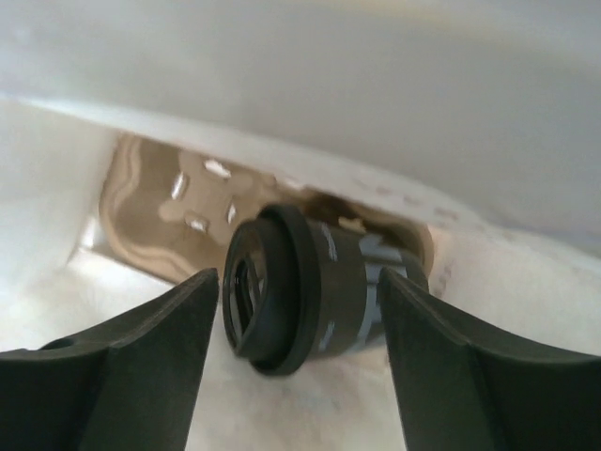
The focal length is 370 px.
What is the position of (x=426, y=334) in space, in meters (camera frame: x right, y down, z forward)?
(0.032, 0.027, 0.095)

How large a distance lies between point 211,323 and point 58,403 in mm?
89

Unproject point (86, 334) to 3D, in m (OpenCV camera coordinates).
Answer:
(-0.049, 0.024, 0.084)

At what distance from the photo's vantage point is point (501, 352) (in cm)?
6.8

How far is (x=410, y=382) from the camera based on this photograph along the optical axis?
0.109m

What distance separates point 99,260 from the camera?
27.9 centimetres

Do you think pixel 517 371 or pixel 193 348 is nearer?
pixel 517 371

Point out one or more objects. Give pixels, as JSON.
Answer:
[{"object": "glossy black lid", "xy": [315, 287]}, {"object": "brown cardboard tray", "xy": [178, 203]}]

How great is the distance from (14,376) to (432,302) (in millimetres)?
96

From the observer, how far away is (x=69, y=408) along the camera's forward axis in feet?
0.188

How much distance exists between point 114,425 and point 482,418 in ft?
0.227

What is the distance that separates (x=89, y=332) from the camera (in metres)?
0.085

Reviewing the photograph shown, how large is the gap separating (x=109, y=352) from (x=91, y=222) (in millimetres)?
248

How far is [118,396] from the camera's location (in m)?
0.072

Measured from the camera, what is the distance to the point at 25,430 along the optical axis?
0.172ft

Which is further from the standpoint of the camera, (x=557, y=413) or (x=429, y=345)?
(x=429, y=345)

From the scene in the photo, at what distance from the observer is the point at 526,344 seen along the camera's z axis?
0.077m

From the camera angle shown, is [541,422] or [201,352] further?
[201,352]
